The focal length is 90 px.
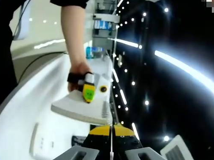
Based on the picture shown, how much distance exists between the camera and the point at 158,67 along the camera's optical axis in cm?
265.4

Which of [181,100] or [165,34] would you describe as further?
[165,34]

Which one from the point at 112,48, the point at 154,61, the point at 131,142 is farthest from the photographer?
the point at 112,48

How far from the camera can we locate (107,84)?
0.302 m

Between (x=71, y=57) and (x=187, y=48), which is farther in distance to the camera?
(x=187, y=48)

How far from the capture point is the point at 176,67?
1.845 m

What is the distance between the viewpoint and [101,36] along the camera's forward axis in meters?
5.986

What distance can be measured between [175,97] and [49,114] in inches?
102.03

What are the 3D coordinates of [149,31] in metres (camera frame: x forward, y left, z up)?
(2.913, -1.644, 1.968)

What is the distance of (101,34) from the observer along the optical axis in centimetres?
593.7

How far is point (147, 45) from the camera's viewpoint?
10.453ft

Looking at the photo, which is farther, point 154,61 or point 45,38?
point 154,61

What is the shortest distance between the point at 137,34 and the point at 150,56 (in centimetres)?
157.7

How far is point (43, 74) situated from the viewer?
19.7cm

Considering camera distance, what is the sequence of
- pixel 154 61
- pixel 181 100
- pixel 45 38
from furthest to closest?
1. pixel 154 61
2. pixel 181 100
3. pixel 45 38

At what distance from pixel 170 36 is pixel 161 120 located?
2.606 meters

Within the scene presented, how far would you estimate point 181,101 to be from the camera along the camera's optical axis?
1.614 meters

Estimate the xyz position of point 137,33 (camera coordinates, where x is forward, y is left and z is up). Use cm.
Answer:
(380.4, -143.3, 232.3)

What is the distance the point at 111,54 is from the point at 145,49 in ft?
11.712

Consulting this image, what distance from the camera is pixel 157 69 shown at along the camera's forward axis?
2681 mm

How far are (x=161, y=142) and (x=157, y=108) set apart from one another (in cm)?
120.6

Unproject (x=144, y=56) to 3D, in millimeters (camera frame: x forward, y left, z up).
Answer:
(3433, -1565, 1003)

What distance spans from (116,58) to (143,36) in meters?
3.338
